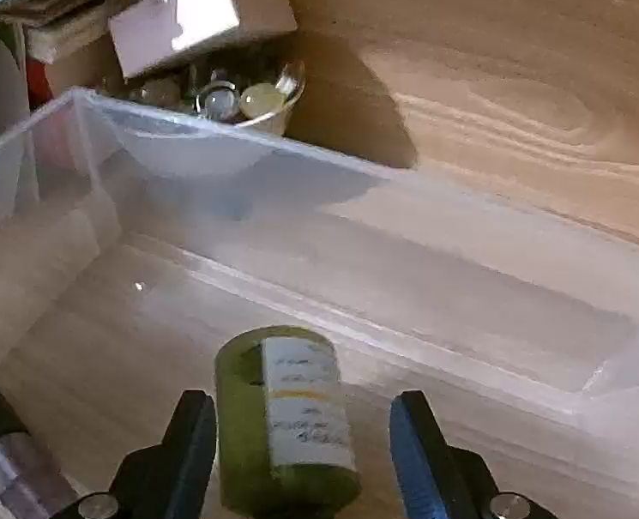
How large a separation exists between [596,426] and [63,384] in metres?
0.210

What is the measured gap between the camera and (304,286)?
0.228m

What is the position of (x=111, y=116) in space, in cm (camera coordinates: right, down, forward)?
(-8.7, -6.1, 20.7)

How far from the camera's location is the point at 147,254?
245 millimetres

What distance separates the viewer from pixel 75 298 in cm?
22.5

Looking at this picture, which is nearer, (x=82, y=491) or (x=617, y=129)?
(x=82, y=491)

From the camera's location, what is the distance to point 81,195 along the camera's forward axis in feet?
0.758

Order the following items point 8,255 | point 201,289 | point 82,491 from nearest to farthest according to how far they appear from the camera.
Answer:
point 82,491 → point 8,255 → point 201,289

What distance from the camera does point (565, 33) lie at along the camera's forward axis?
22.4 centimetres

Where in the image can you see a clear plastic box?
(635, 395)

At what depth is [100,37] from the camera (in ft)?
0.792

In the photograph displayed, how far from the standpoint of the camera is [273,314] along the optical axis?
8.83 inches

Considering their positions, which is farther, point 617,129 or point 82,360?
point 617,129

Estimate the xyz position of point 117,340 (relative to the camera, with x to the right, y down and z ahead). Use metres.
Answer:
(-0.085, 0.034, 0.210)

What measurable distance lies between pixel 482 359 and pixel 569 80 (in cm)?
14.9

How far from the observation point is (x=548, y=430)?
0.188 m

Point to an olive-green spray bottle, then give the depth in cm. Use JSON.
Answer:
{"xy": [292, 420], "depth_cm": 13.9}

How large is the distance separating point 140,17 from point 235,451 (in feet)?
0.667

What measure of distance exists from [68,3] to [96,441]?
0.198 m
